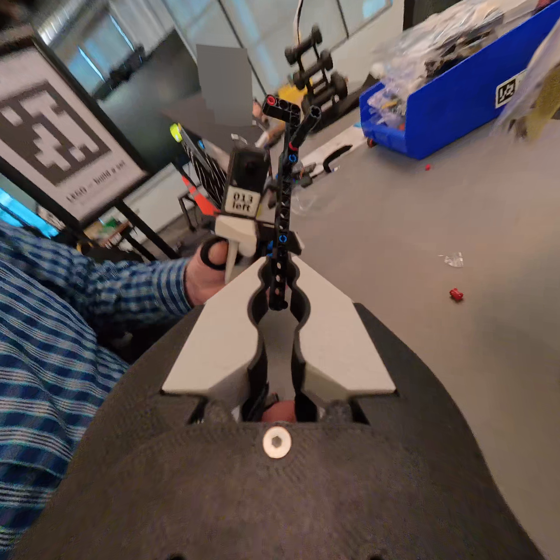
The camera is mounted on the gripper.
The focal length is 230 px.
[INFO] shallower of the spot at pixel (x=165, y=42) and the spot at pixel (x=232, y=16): the spot at pixel (x=165, y=42)
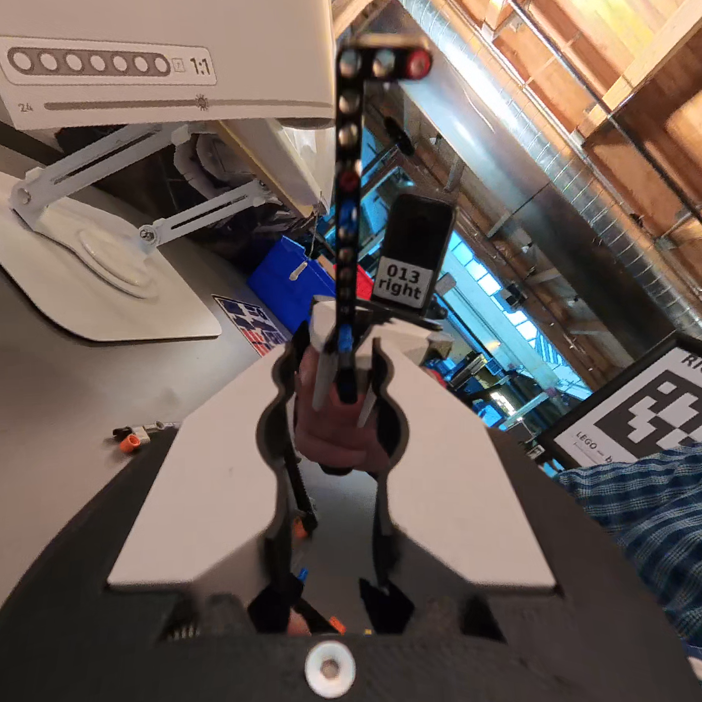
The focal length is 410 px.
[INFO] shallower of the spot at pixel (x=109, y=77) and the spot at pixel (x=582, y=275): the spot at pixel (x=109, y=77)
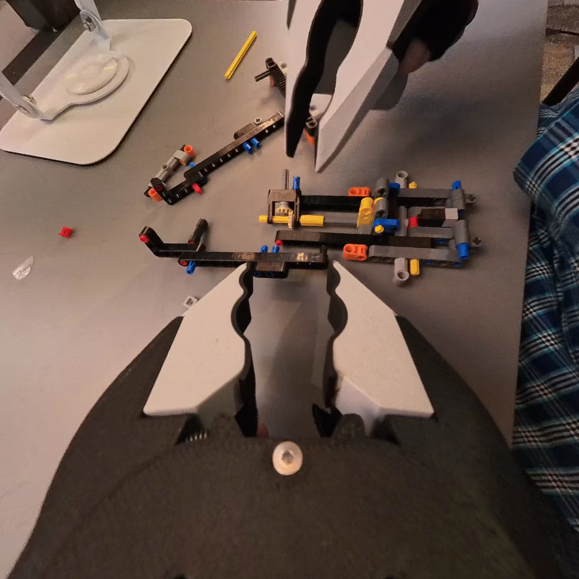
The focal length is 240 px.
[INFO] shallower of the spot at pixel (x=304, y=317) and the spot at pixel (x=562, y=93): the spot at pixel (x=304, y=317)
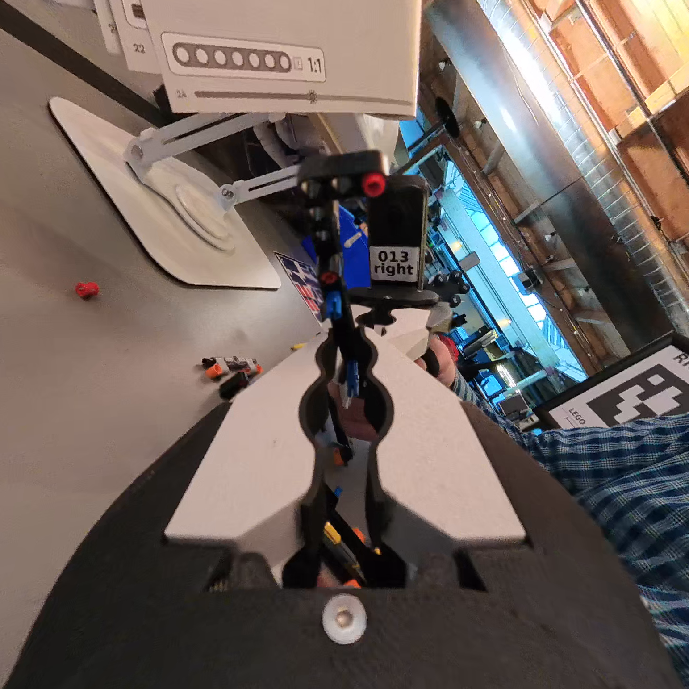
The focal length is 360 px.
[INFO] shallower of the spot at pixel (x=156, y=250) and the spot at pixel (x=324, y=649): the spot at pixel (x=324, y=649)
